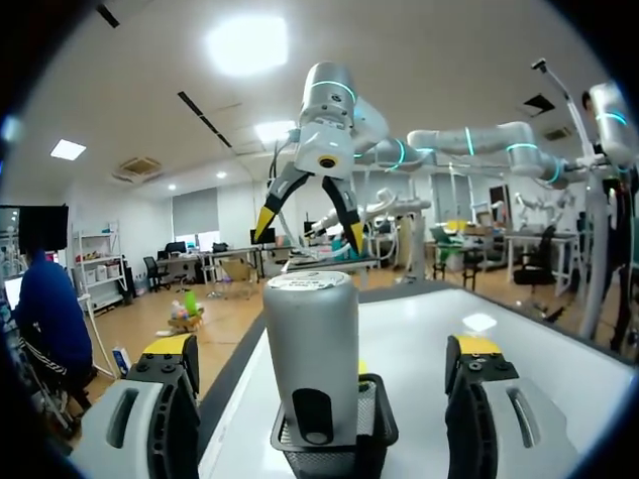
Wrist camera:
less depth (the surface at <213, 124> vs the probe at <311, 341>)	probe at <311, 341>
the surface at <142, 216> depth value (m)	3.9
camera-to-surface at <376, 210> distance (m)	1.6
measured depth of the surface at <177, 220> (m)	4.7
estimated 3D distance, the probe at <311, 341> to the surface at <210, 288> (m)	4.8
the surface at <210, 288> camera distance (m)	4.2
